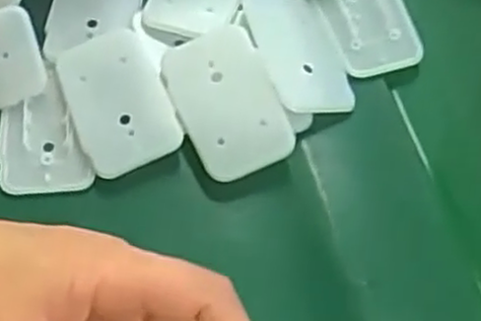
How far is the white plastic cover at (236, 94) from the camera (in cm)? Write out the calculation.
Edges: (198, 37), (260, 170)
Actual size: about 6.7 cm
Size in the image = sqrt((260 - 198)^2 + (170 - 37)^2) = 147 px
Focal length: about 760 px
Distance = focal length * actual size / size in the image = 760 * 6.7 / 147 = 34.6 cm
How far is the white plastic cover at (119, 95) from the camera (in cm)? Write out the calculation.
Edges: (90, 39), (143, 166)
Actual size: about 6.4 cm
Size in the image = sqrt((143 - 90)^2 + (166 - 39)^2) = 138 px
Distance = focal length * actual size / size in the image = 760 * 6.4 / 138 = 35.2 cm
